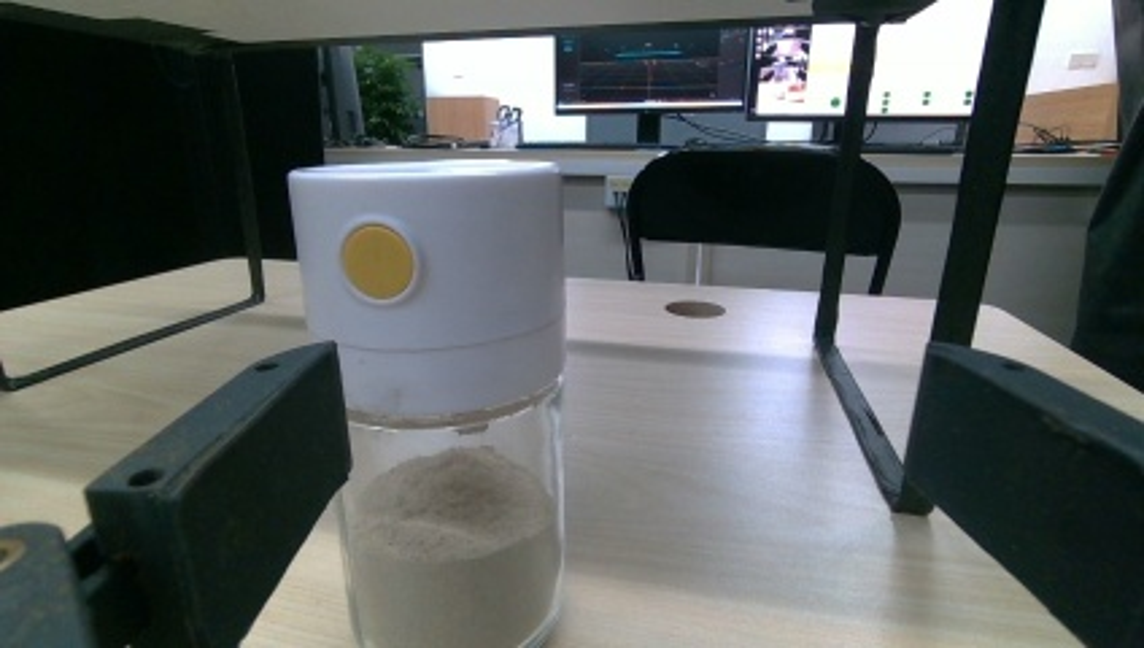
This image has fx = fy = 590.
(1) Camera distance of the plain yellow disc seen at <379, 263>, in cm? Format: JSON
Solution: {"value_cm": 11.8}
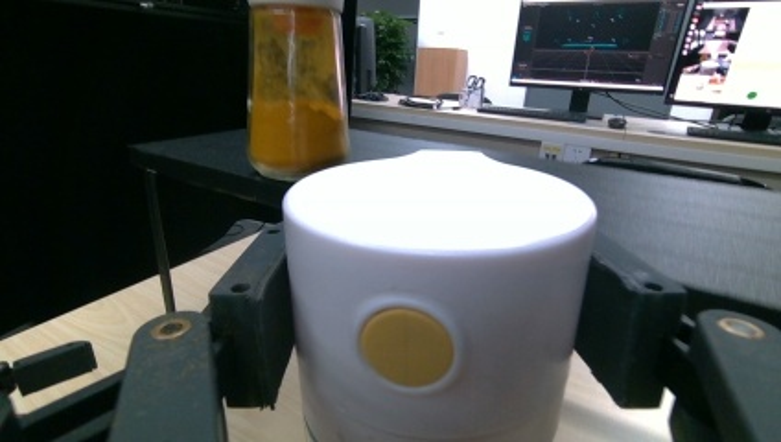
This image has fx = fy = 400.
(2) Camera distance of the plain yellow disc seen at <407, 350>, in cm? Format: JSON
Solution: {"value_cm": 6.1}
